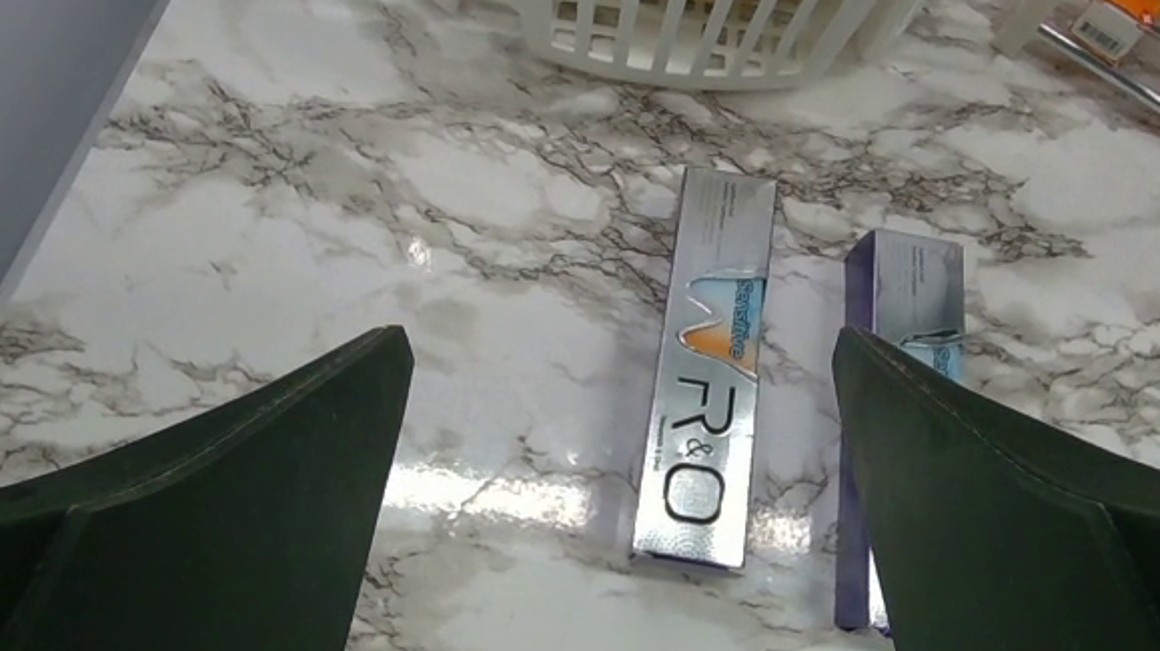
the silver toothpaste carton at (x=696, y=469) distance from viewpoint (mm): 330
the silver toothpaste carton at (x=696, y=469) width (mm): 43
the silver toothpaste carton at (x=696, y=469) length estimate (mm): 182
